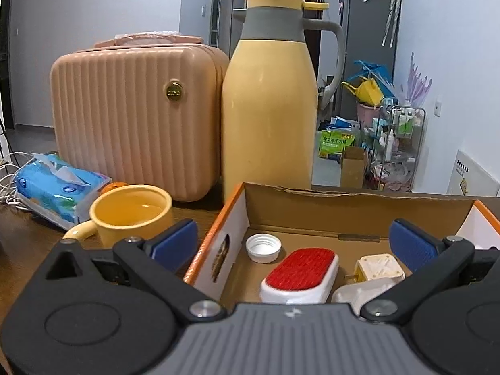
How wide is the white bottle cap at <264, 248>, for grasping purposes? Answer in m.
~0.042 meters
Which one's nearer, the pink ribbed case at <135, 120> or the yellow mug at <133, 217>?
The yellow mug
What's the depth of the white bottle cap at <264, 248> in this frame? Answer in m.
~0.344 meters
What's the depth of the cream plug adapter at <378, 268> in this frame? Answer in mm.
~288 millimeters
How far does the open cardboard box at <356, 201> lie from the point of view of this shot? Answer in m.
~0.377 meters
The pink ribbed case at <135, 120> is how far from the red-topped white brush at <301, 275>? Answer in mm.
~313 millimeters
